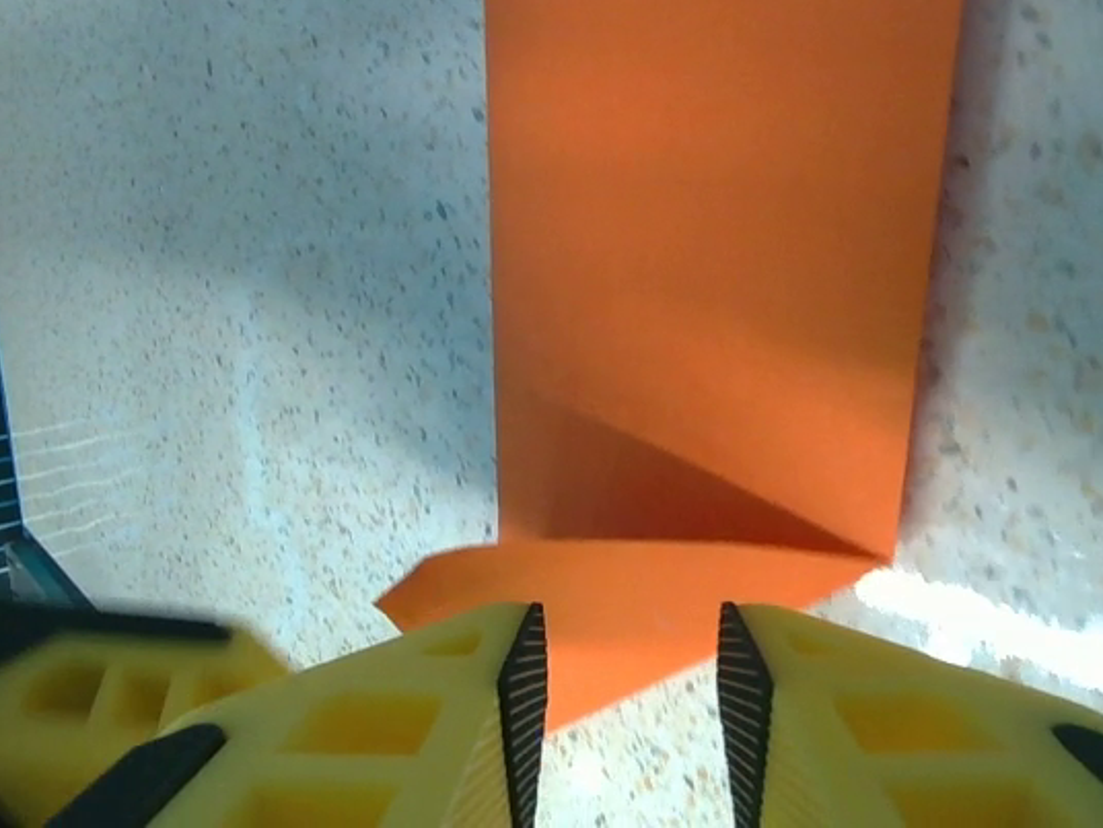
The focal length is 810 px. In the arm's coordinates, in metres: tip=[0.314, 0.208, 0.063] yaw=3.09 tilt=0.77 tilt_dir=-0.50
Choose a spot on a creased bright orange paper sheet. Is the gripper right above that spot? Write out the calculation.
Creased bright orange paper sheet: at (721, 91)
Where the gripper would land: (846, 511)
Gap right in the picture ≈ -0.024 m
Gap up in the picture ≈ 0.069 m
Picture right, in the arm's axes = (cos(yaw), sin(yaw)) = (cos(3.09), sin(3.09)) = (-0.999, 0.052)
Picture up, in the arm's axes = (-sin(yaw), cos(yaw)) = (-0.052, -0.999)
Move = gap right × picture right + gap up × picture up = -0.024 × (-0.999, 0.052) + 0.069 × (-0.052, -0.999) = (0.020, -0.070) m
Goal = tip + move = (0.314, 0.208) + (0.020, -0.070) = (0.334, 0.138) m
Length of the move = √(0.020² + (-0.070)²) = 0.073 m
Lined up (within 0.02 m)? 0.073 ≥ 0.02, so no
